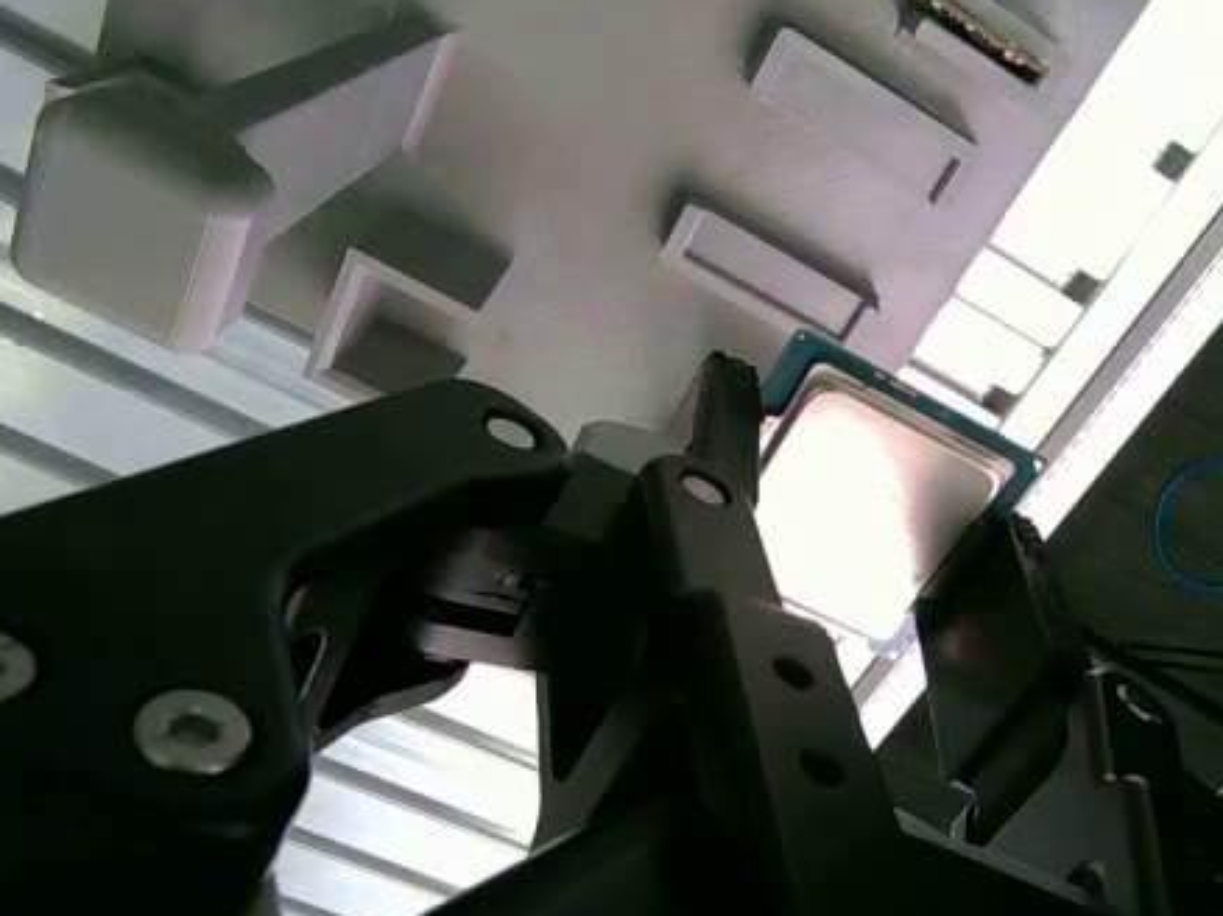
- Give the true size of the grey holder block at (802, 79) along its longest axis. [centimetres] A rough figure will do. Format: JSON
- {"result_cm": 6}
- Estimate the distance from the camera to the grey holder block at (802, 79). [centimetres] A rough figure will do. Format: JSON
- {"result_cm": 26}
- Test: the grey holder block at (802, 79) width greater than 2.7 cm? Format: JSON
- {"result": false}
